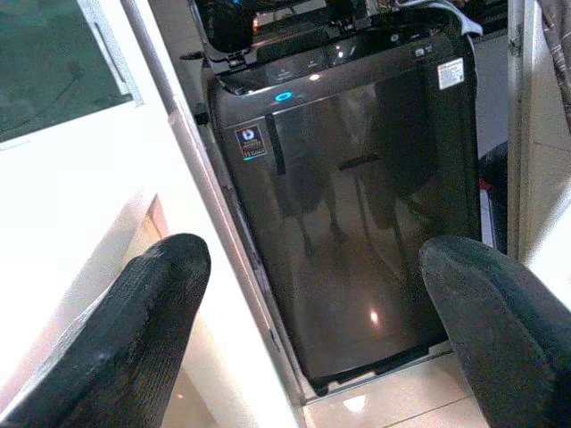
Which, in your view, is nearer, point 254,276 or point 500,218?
point 254,276

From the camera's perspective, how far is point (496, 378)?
72 mm

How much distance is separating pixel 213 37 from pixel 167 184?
61.8 cm

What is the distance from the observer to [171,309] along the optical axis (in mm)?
76

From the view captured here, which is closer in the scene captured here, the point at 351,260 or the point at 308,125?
the point at 308,125

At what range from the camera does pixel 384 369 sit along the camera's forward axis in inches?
38.68

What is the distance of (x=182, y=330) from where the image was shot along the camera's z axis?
8.3 cm

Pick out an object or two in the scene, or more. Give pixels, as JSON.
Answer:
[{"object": "dark washing machine", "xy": [357, 204]}]

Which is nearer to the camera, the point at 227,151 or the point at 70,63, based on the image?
the point at 70,63

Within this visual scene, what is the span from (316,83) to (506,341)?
666 millimetres

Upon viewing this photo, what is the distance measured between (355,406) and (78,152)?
0.848m

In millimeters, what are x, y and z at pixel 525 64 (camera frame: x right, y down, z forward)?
(471, -307, 721)

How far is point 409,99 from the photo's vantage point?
73.3 centimetres

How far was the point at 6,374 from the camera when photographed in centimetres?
19.6

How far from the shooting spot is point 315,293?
34.55 inches

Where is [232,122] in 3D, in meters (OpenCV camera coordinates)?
(-0.110, -0.178, 0.681)

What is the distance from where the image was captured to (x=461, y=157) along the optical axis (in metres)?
0.819

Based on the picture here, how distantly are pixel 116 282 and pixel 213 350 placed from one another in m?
0.603
